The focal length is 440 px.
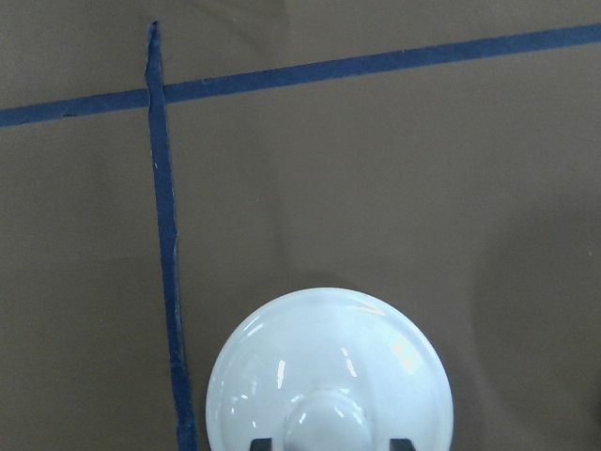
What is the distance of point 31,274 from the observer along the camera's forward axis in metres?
0.219

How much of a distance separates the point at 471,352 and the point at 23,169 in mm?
240

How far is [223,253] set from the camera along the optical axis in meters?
0.214

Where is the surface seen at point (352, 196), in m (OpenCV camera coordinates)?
(0.025, -0.015, 0.212)

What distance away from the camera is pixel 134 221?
0.218 m

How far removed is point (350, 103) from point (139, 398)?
17.7 cm

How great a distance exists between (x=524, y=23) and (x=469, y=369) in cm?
17.0

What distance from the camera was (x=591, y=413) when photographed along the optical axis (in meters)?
0.198

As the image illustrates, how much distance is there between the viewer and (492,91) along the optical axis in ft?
0.700

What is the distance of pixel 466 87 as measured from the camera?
214mm

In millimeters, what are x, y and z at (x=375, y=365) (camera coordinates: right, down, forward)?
(33, 61, 194)

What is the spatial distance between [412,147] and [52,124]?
18.4 centimetres

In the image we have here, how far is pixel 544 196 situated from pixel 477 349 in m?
0.079

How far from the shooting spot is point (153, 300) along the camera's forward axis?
0.702 ft

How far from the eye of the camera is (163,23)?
0.226m

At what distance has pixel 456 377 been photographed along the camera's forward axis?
7.96 inches

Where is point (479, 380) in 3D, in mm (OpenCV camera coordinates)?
(82, 70, 202)

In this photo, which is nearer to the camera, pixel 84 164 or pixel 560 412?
pixel 560 412

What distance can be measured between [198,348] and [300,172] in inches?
3.87
